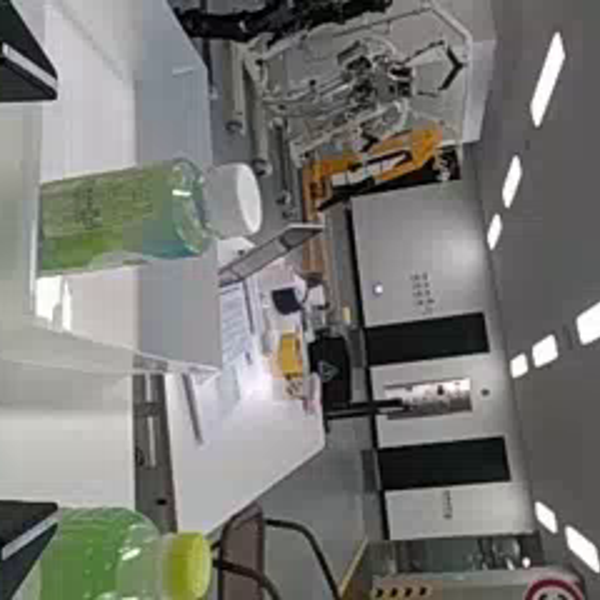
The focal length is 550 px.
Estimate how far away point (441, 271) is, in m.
9.517
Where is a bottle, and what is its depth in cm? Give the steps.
Position in the image: (148, 213)
Edge pixels: (140, 169), (153, 258)
Apparent size = sqrt((153 - 140)^2 + (258 - 169)^2) = 90 px
Physical size: about 4.9 cm
Depth = focal length * physical size / apparent size = 550 * 4.9 / 90 = 29.9 cm
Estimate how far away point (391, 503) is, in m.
9.774
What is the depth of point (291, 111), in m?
4.600
